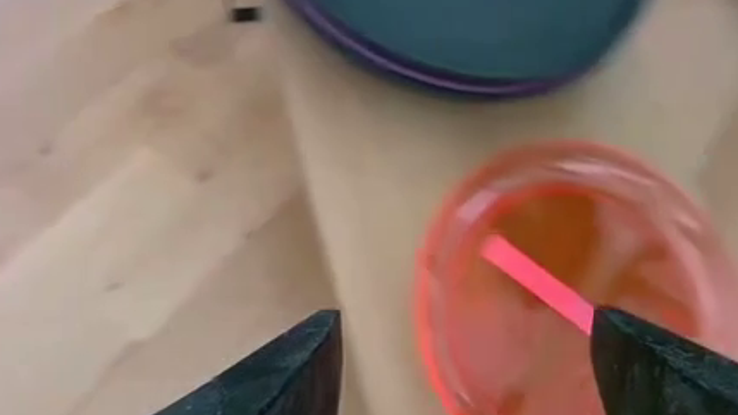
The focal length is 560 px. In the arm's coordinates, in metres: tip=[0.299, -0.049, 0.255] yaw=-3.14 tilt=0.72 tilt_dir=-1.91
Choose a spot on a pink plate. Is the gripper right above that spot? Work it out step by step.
Pink plate: pixel (578, 321)
Spot straight below the gripper: (358, 382)
Offset right in the picture: about 0.099 m
Offset up in the picture: about 0.029 m
Picture right, in the arm's axes = (cos(yaw), sin(yaw)) = (cos(-3.14), sin(-3.14)) = (-1.000, -0.002)
Picture up, in the arm's axes = (-sin(yaw), cos(yaw)) = (0.002, -1.000)
Move = offset right * picture right + offset up * picture up = 0.099 * (-1.000, -0.002) + 0.029 * (0.002, -1.000) = (-0.099, -0.029) m
Target = tip + move = (0.299, -0.049) + (-0.099, -0.029) = (0.200, -0.078) m
Length of the move = sqrt((-0.099)^2 + (-0.029)^2) = 0.103 m
Lined up (within 0.02 m)? 0.103 >= 0.02, so no
